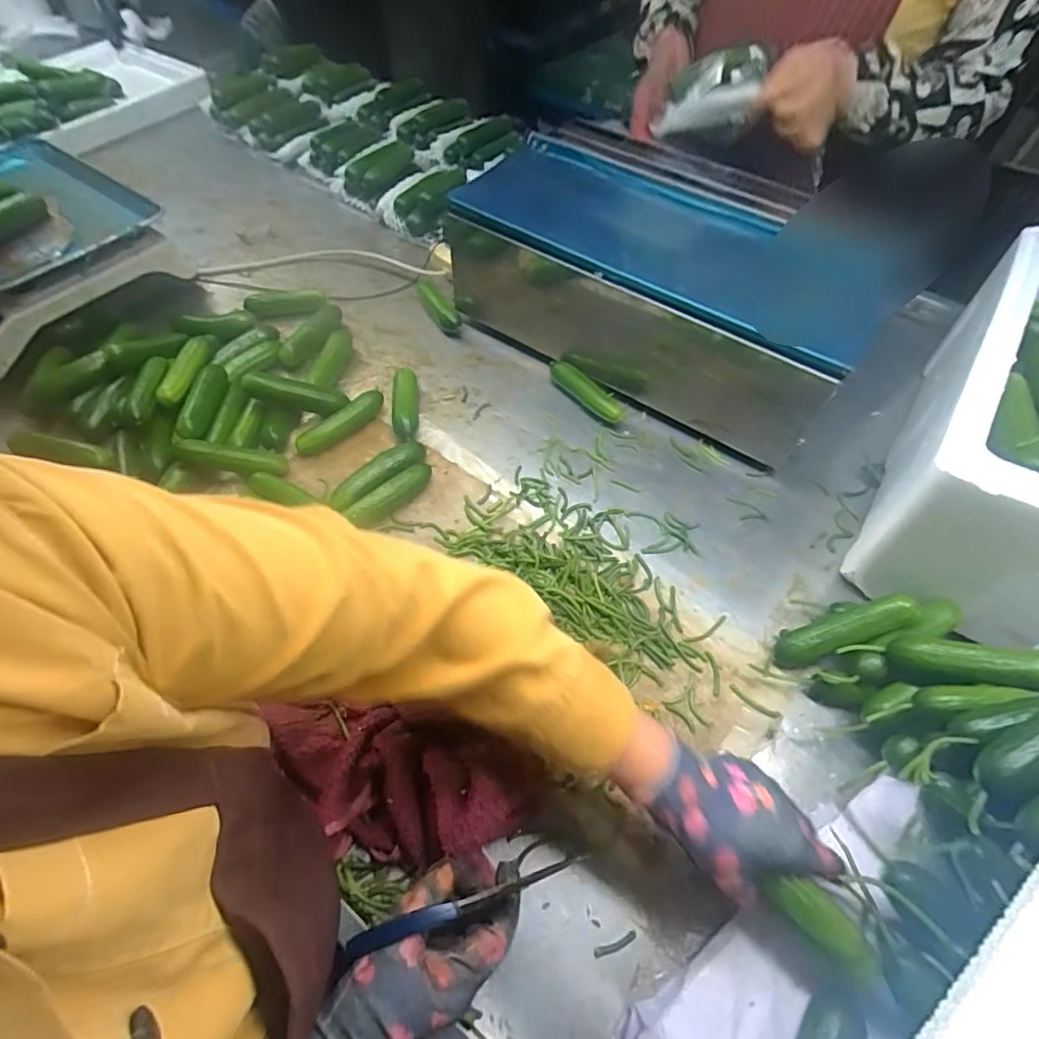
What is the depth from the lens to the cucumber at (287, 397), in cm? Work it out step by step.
Edge pixels: (240, 379), (344, 405)
Physical size across the line of sight ≈ 13.0 cm
Size in pixels = √((344 - 240)² + (405 - 379)²) = 107 px
Focal length ≈ 530 px
Depth = focal length × physical size / size in pixels = 530 × 13.0 / 107 = 64.4 cm
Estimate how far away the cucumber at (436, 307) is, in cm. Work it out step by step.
Edge pixels: (418, 279), (460, 334)
Physical size across the line of sight ≈ 10.1 cm
Size in pixels = √((460 - 418)² + (334 - 279)²) = 69 px
Depth = focal length × physical size / size in pixels = 530 × 10.1 / 69 = 77.6 cm
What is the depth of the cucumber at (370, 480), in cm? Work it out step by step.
Edge pixels: (327, 503), (421, 444)
Physical size across the line of sight ≈ 12.7 cm
Size in pixels = √((421 - 327)² + (503 - 444)²) = 111 px
Depth = focal length × physical size / size in pixels = 530 × 12.7 / 111 = 60.6 cm
